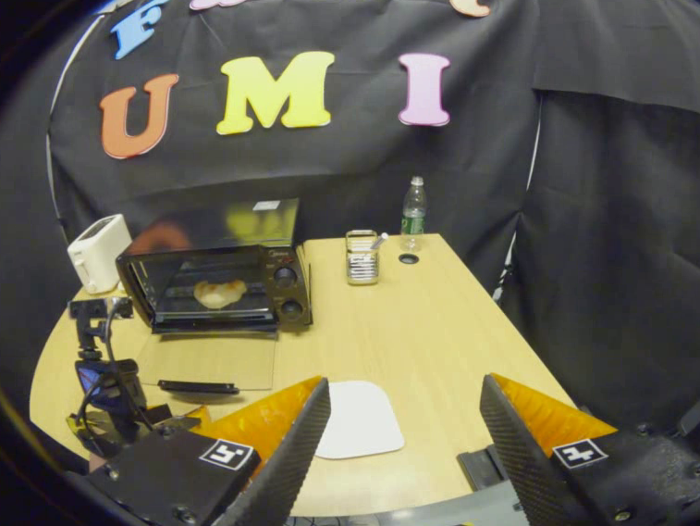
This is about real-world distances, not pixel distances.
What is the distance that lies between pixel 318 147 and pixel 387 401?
790 mm

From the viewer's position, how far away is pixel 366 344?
501 mm

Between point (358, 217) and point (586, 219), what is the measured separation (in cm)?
78.2

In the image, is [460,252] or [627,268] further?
[460,252]

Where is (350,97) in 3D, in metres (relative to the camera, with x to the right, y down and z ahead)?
(-0.023, -0.570, 0.776)

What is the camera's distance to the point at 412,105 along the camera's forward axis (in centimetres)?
79.8

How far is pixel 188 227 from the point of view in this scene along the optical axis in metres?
0.517

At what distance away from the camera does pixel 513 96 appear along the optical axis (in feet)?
2.614

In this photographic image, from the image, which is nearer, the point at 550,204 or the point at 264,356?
the point at 264,356

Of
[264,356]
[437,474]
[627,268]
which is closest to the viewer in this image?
[437,474]

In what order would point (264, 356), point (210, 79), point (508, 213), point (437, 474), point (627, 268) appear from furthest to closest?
point (508, 213)
point (210, 79)
point (627, 268)
point (264, 356)
point (437, 474)

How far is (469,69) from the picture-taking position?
740 millimetres

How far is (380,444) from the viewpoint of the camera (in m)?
0.318

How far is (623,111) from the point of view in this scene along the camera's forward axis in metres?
0.462

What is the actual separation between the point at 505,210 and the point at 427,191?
359 millimetres

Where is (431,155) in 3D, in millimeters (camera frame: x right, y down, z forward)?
(258, -409, 898)

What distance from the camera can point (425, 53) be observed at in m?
0.707

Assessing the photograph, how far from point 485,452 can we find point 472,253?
0.969m

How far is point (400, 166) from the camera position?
0.908m

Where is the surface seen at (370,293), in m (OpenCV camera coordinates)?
(0.043, 0.074, 0.636)

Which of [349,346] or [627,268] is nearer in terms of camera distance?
[349,346]

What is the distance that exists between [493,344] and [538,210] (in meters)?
0.790

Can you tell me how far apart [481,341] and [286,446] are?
1.603ft
